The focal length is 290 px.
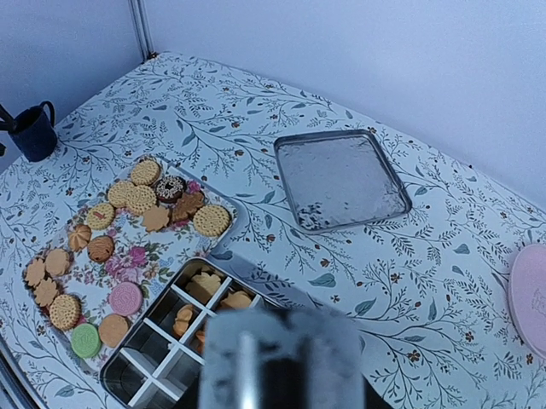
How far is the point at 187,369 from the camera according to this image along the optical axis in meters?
0.258

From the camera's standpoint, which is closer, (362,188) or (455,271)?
(455,271)

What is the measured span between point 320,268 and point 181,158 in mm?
282

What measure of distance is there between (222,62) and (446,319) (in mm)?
699

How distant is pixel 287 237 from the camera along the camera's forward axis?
1.253ft

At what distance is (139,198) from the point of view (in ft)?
1.269

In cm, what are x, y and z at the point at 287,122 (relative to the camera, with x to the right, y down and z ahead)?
(2.6, -14.7, 52.1)

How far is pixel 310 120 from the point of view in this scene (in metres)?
0.527

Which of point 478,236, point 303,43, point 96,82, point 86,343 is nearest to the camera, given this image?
point 86,343

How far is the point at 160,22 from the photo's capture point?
25.18 inches

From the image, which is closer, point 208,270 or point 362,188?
point 208,270

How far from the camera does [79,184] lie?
0.426 m

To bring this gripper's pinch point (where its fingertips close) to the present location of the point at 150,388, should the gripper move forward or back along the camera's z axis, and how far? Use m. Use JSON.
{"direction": "forward", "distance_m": 0.132}

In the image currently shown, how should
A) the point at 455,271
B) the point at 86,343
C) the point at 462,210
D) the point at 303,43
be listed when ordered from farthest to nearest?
the point at 303,43 > the point at 462,210 > the point at 455,271 > the point at 86,343

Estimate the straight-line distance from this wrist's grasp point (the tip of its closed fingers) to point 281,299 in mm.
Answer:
247

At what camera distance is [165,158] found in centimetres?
46.2

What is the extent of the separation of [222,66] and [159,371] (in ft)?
2.103

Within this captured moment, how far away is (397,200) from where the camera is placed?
420 mm

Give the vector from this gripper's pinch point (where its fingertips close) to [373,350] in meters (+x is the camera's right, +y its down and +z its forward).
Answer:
(0.114, 0.120, 0.202)

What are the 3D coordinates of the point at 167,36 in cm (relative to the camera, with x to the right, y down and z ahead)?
(-29.1, -45.5, 66.9)

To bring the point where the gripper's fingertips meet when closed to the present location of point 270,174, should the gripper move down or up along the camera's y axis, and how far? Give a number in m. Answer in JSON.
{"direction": "up", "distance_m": 0.096}

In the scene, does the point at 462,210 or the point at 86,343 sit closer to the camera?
the point at 86,343

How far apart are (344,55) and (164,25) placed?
49.5cm

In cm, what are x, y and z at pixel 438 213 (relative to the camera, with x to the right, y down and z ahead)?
(26.0, 1.7, 41.1)

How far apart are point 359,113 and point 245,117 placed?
0.746 feet

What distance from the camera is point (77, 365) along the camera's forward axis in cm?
24.9

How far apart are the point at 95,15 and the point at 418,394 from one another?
962 millimetres
